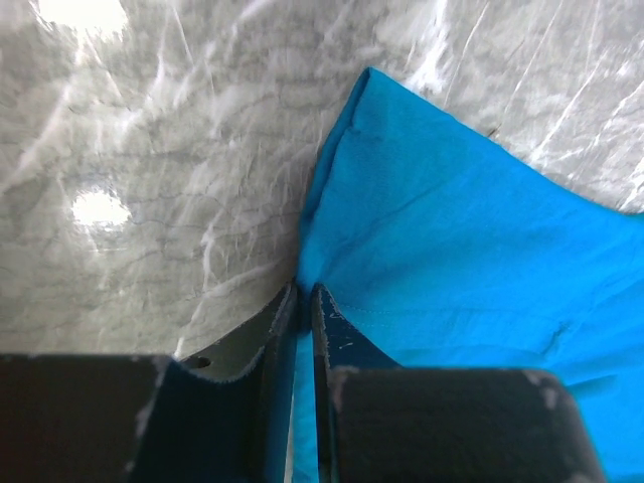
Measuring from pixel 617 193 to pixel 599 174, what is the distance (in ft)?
0.064

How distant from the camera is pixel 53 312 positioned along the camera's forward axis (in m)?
0.134

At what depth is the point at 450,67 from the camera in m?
0.135

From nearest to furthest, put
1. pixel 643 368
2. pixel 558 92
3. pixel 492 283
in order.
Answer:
pixel 558 92 < pixel 492 283 < pixel 643 368

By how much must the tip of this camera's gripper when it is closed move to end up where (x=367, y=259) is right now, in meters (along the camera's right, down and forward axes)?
(0.025, -0.012, 0.011)

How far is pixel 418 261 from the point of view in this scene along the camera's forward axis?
167 millimetres

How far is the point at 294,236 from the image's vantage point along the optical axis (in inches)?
5.82

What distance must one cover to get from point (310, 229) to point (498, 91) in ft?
0.285

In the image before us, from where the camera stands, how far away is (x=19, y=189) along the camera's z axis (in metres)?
0.114

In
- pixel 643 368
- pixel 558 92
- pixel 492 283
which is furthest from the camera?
pixel 643 368

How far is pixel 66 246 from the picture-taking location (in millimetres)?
125

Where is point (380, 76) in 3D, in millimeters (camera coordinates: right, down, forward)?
(20, -55, 129)

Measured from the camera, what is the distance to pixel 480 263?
0.581ft

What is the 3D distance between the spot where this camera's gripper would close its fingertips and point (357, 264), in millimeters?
26

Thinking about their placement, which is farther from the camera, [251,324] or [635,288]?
[635,288]

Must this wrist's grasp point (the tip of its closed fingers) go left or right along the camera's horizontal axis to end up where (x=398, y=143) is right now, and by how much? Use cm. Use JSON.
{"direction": "right", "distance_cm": 3.4}

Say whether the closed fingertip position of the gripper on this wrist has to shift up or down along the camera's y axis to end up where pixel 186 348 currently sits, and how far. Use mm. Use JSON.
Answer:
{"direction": "down", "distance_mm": 24}

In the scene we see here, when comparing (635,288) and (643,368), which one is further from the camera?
(643,368)

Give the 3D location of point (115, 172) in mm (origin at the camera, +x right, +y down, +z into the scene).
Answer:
(-63, -22, 120)

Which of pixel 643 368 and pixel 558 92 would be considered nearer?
pixel 558 92

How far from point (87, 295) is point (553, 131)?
0.190 meters

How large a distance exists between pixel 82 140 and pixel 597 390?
315 millimetres

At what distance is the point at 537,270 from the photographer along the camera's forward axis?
0.188 meters

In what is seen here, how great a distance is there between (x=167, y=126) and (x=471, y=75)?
0.344ft

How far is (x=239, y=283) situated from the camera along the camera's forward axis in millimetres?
150

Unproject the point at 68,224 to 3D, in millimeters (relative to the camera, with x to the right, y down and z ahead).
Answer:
(-79, -6, 123)

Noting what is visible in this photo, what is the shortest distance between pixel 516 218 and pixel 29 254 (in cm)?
18.4
